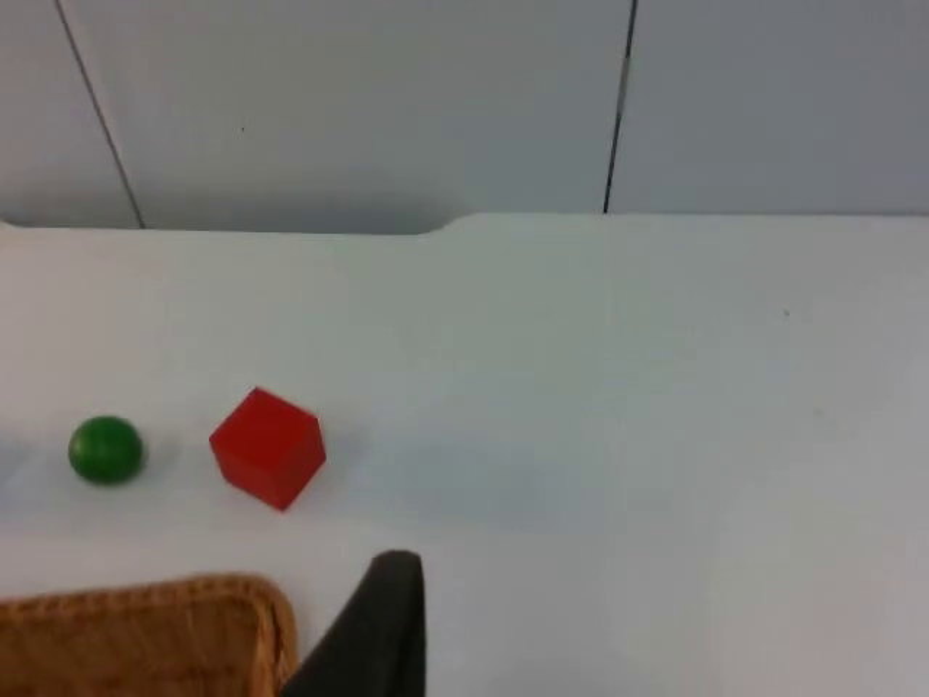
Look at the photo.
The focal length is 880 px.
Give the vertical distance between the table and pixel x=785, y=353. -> about 0.000 m
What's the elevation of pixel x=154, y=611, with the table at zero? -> about 0.059 m
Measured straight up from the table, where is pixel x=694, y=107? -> about 0.101 m
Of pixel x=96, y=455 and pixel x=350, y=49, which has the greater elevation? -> pixel x=350, y=49
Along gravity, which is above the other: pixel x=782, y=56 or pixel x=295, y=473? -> pixel x=782, y=56
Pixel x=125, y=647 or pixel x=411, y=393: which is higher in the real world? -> pixel x=125, y=647
